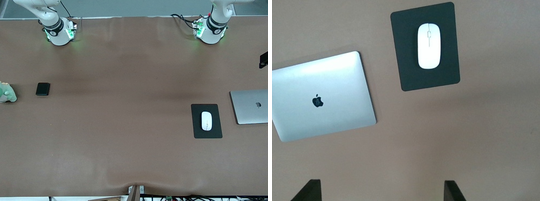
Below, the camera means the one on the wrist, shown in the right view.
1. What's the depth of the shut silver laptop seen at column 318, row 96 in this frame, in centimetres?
About 59.6 cm.
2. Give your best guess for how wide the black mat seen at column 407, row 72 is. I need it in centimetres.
About 16.6 cm.
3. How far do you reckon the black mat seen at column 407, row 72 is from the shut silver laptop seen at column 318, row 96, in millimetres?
About 260 mm.
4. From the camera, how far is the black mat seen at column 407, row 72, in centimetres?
About 57.9 cm.
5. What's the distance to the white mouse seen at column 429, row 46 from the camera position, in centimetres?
About 53.3 cm.
